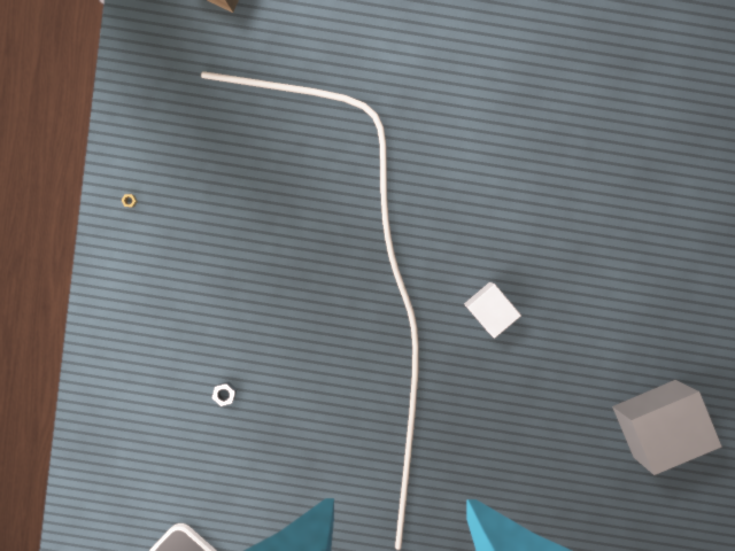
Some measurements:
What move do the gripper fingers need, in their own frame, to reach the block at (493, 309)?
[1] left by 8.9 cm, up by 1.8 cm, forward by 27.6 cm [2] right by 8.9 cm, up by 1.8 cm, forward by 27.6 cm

2

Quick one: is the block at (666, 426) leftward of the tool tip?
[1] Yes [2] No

2

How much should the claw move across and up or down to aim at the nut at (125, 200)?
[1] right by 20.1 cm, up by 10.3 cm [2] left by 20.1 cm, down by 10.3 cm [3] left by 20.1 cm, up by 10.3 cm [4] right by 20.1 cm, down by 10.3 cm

3

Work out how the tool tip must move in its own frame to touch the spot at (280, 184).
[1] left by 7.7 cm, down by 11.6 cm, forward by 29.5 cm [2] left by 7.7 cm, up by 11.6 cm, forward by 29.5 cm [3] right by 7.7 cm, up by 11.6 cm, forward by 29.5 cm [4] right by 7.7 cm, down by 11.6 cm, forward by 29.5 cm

2

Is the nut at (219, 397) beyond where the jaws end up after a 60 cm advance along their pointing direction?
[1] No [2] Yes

1

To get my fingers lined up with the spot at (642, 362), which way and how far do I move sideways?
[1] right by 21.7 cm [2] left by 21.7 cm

1

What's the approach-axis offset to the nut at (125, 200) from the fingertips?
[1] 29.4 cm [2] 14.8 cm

1

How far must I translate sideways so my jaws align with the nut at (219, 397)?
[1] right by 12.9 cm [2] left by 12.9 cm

2

